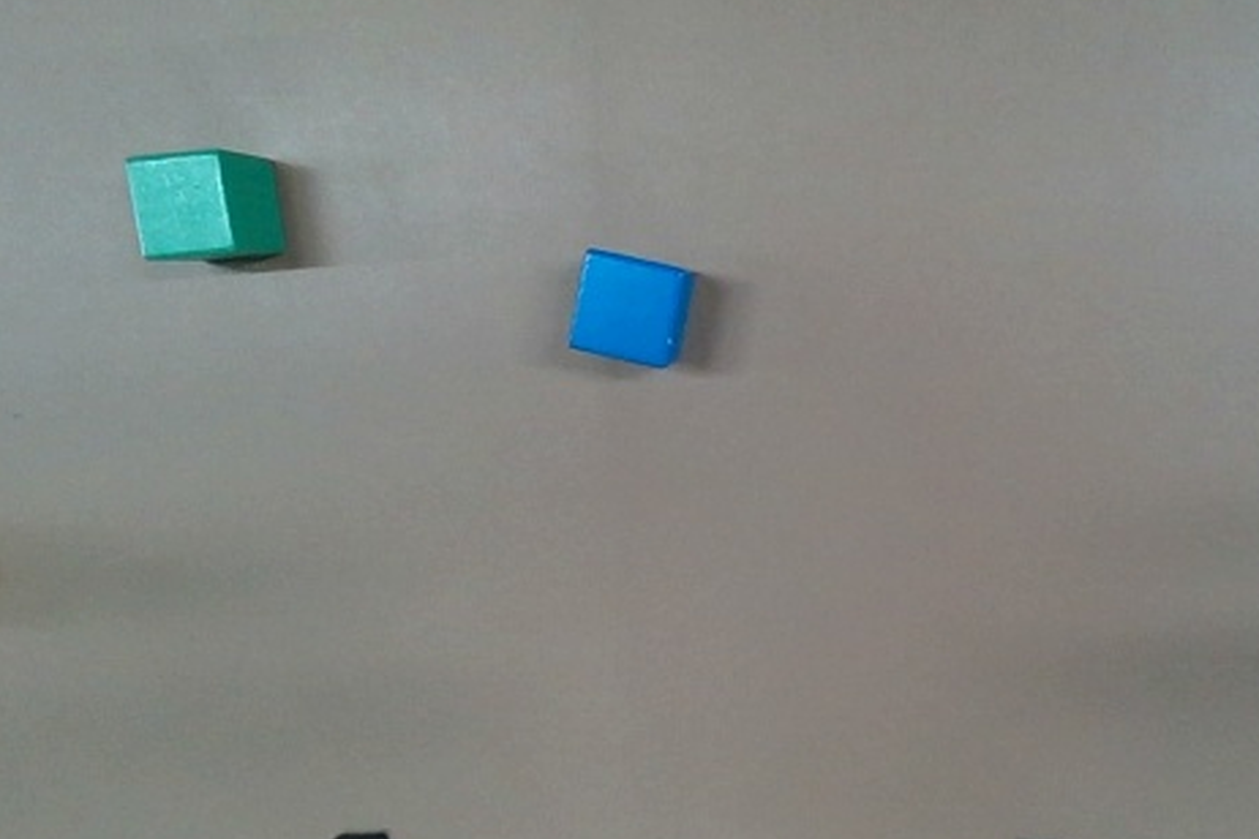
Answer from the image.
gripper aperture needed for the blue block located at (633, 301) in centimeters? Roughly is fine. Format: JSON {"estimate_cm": 5}
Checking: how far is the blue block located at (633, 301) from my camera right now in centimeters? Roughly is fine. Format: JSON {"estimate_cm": 51}
